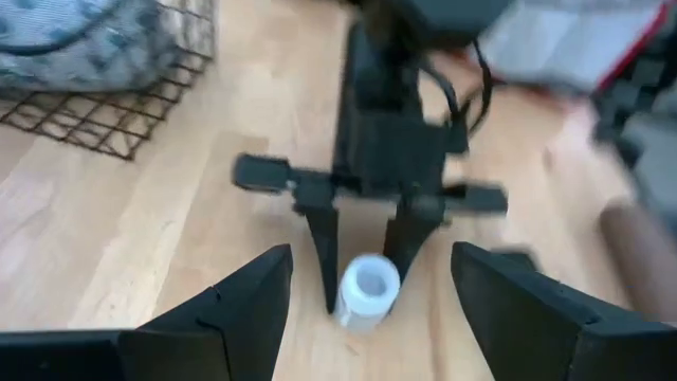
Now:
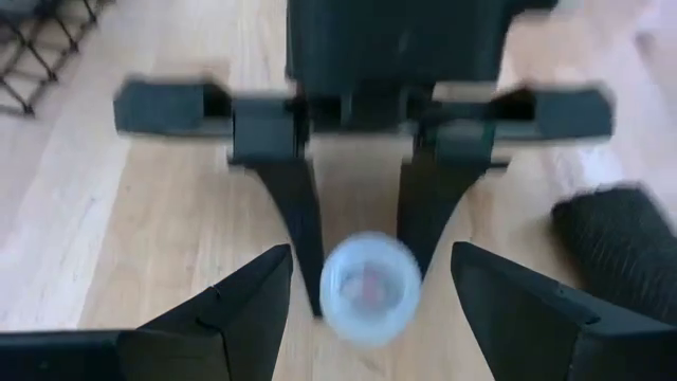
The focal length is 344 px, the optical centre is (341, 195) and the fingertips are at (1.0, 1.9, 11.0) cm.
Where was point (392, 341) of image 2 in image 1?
[367, 336]
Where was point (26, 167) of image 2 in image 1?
[124, 195]
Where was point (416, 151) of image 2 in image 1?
[398, 211]
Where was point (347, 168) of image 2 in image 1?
[352, 219]
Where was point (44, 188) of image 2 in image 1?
[135, 211]
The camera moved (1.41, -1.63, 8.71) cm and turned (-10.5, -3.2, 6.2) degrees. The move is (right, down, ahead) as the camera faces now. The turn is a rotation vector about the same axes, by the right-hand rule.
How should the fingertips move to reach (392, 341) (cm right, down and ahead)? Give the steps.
Same point in image 1: (367, 336)
Lens distortion: small
Without the rotation = (367, 336) rotated by (10.5, 3.2, -6.2) degrees = (396, 263)
Parallax in y = 263 - 341 = -78 px
Pixels from centre = 263 - 195 = 68 px
Depth = (focal length * move down - pixels from centre * move ahead) / parallax = (344 * (-1.63) - 68 * 8.71) / (-78) = (-560.72 - 592.28) / (-78) = -1153 / (-78) = 14.8 cm
Right of the camera = (x - centre x) * depth / focal length = (392 - 341) * 14.8 / 344 = 2.2 cm
Down from the camera = (y - centre y) * depth / focal length = (341 - 195) * 14.8 / 344 = 6.3 cm
From the fingertips = (right, down, depth) - fingertips = (2.2, 6.3, 14.8) - (1.0, 1.9, 11.0) = (1.2, 4.4, 3.8) cm
Would closing now pinch that exact spot? no
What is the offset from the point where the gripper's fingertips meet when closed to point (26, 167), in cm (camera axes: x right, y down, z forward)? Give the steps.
Same point in image 1: (124, 195)
Lens distortion: small
Without the rotation = (124, 195) rotated by (10.5, 3.2, -6.2) degrees = (146, 155)
Parallax in x = 146 - 26 = 120 px
Pixels from centre = 146 - 341 = -195 px
Depth = (focal length * move right - pixels from centre * move ahead) / parallax = (344 * 1.41 - (-195) * 8.71) / 120 = (485.04 - (-1698.45)) / 120 = 2183.49 / 120 = 18.2 cm
Right of the camera: about -16.9 cm
Down from the camera: about -1.5 cm
From the fingertips = (right, down, depth) - fingertips = (-16.9, -1.5, 18.2) - (1.0, 1.9, 11.0) = (-17.9, -3.4, 7.2) cm
Would closing now pinch that exact spot? no
